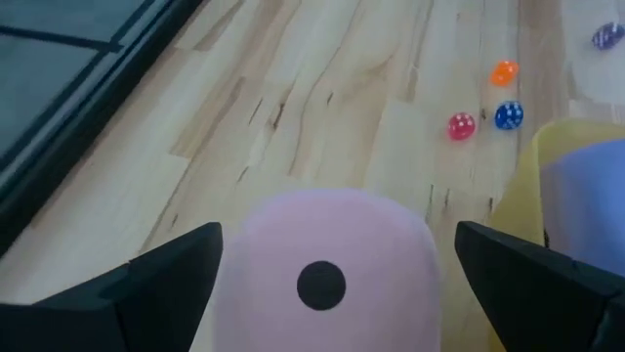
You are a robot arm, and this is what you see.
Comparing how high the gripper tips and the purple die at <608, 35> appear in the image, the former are lower.
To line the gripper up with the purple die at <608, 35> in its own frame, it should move 9 in right and 3 in up.
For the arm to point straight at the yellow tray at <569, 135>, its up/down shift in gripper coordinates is 1 in up.
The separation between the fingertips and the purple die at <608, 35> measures 12 in.
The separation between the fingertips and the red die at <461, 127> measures 6 in.
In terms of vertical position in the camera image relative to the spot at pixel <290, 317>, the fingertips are further up.
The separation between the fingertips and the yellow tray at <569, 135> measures 5 in.
